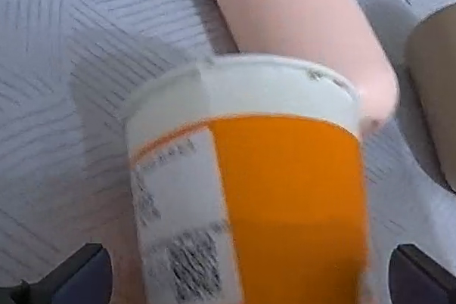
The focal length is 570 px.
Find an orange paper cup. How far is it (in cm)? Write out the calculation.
Pixel: (243, 148)
Edges: (140, 250), (367, 233)
Size in pixels = √((367 - 140)² + (250 - 233)²) = 228 px
Actual size ≈ 6.3 cm
Depth = focal length × actual size / size in pixels = 570 × 6.3 / 228 = 15.8 cm
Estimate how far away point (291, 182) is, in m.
0.144
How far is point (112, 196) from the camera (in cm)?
20.0
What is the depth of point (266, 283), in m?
0.135
